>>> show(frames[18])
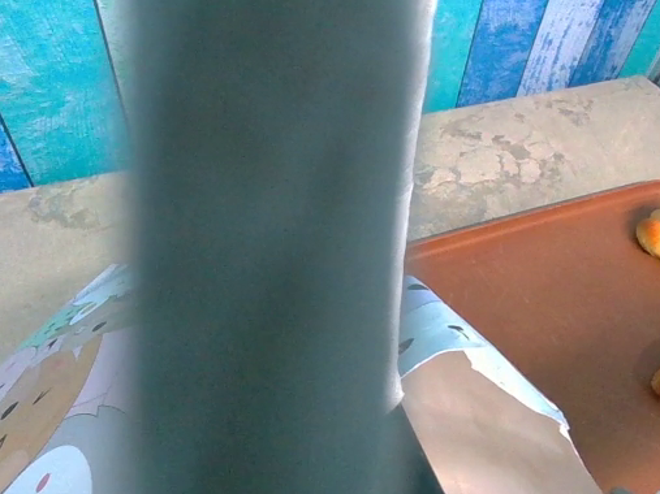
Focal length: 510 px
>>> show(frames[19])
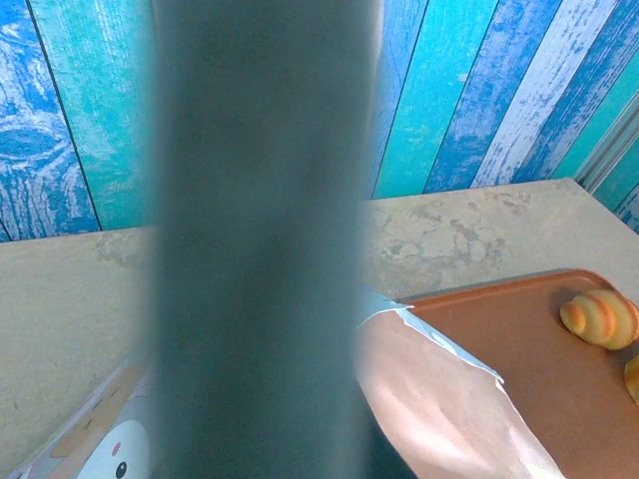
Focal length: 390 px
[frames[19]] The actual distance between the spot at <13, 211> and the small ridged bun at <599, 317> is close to 67.1cm.
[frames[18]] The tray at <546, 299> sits 41.9cm from the camera.
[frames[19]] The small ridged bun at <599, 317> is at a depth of 43.8cm.
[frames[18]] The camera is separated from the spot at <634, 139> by 59.3cm.
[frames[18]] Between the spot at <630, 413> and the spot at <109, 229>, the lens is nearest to the spot at <630, 413>.
